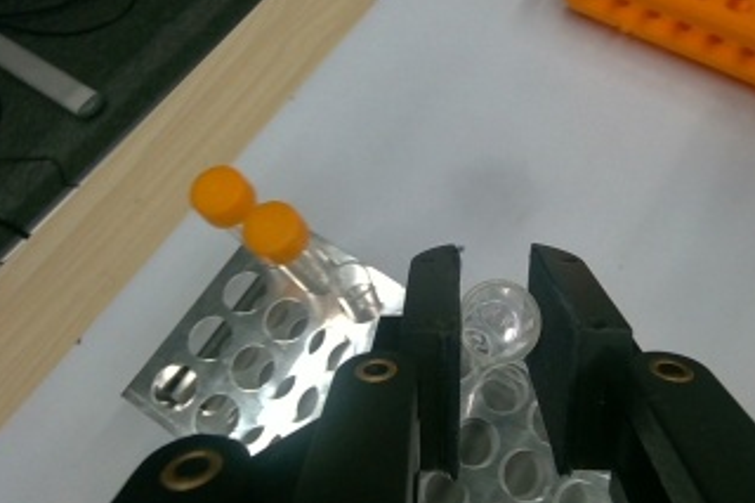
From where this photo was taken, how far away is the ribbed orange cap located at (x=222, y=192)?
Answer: 182 millimeters
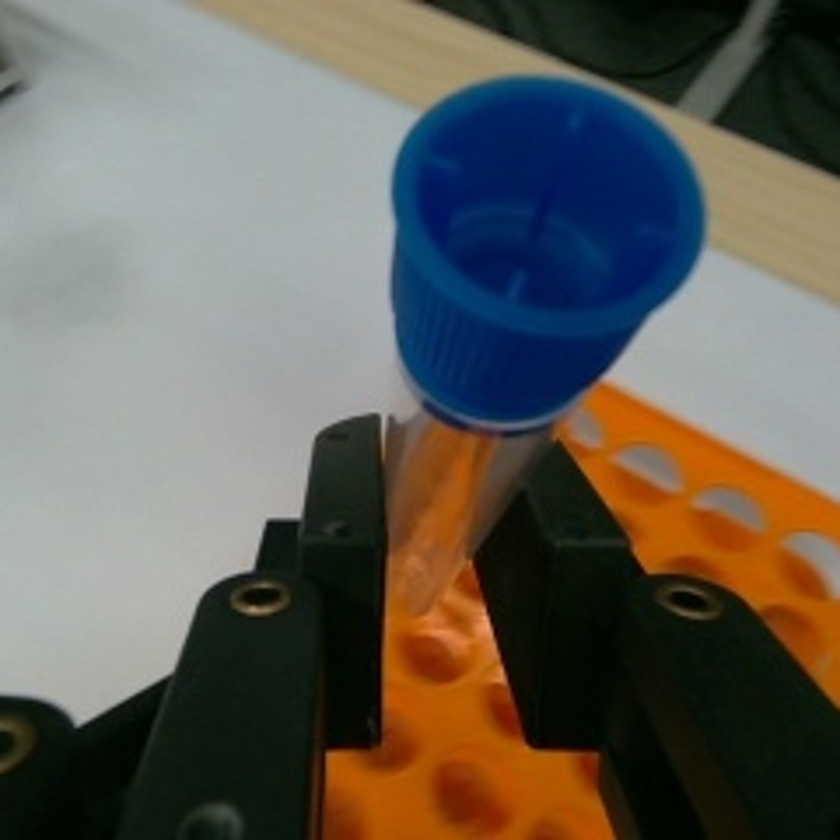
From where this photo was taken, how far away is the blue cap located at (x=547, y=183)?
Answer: 57 millimeters
